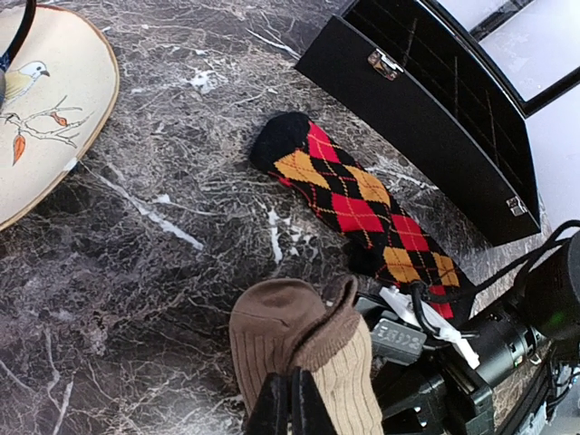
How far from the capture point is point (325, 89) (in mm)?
294

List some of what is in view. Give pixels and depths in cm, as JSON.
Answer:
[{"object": "bird motif", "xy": [33, 70], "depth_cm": 16.3}, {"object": "argyle sock", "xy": [359, 199], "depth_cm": 26.0}]

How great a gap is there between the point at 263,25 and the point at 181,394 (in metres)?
0.344

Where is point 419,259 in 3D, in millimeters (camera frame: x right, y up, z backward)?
(130, -39, -276)

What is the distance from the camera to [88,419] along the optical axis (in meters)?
0.132

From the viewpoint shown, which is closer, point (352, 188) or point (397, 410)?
point (397, 410)

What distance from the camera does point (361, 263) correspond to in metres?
0.244

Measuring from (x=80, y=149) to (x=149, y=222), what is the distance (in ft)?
0.210

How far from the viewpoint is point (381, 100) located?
0.275m

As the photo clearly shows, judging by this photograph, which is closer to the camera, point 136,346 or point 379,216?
point 136,346

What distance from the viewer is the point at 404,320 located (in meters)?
0.153

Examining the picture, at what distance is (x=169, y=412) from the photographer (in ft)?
0.509

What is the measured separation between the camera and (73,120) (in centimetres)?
16.9

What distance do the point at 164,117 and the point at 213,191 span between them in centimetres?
7.0

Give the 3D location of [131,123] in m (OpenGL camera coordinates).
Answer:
(-0.109, 0.069, -0.200)

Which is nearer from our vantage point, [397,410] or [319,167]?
[397,410]

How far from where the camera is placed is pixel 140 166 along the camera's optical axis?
0.639 feet

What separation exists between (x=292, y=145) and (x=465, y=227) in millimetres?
251
